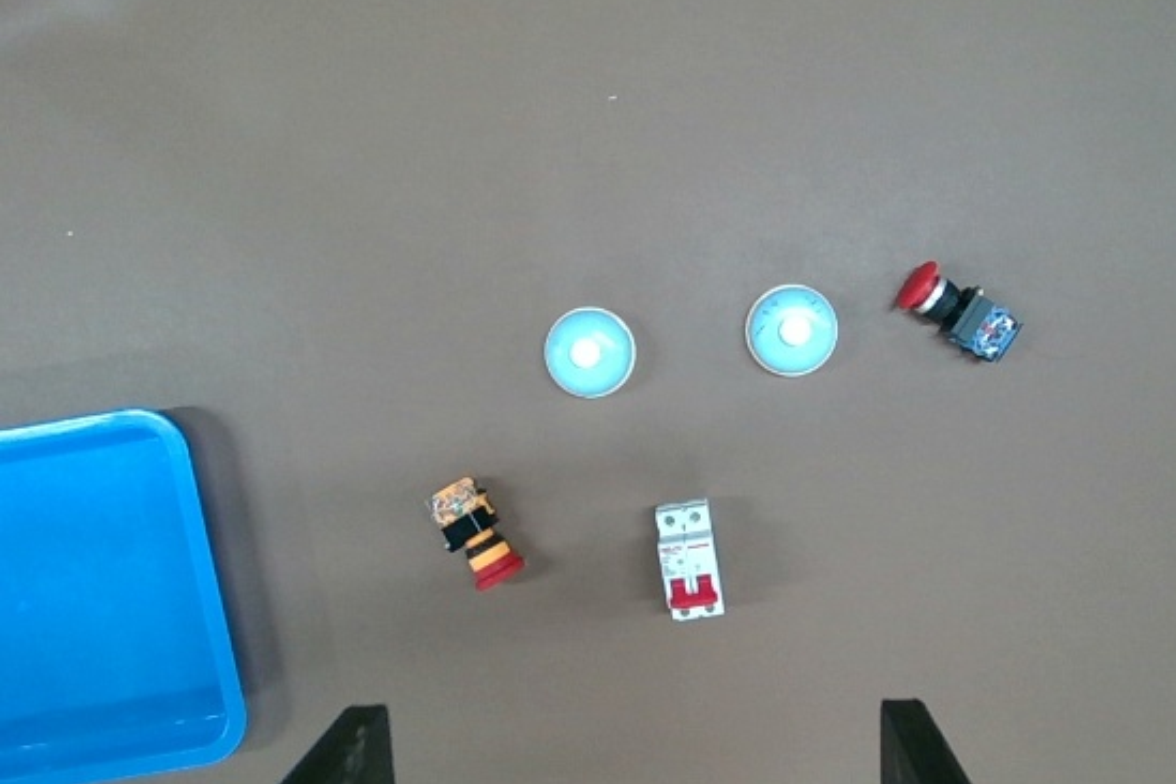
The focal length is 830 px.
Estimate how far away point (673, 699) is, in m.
0.62
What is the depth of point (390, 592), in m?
0.61
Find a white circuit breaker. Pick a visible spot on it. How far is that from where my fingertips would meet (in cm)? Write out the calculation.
Where the fingertips would meet: pixel (635, 716), depth: about 16.4 cm
White circuit breaker: pixel (692, 583), depth: about 54.7 cm
Forward = object depth - fingertip depth = 54.7 - 16.4 = 38.3 cm
Right of the fingertips: about 1.3 cm
Down from the fingertips: about 5.2 cm
Distance = sqrt(forward^2 + right^2 + down^2) = sqrt(38.3^2 + 1.3^2 + 5.2^2) = 38.7 cm
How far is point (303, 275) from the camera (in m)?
0.59
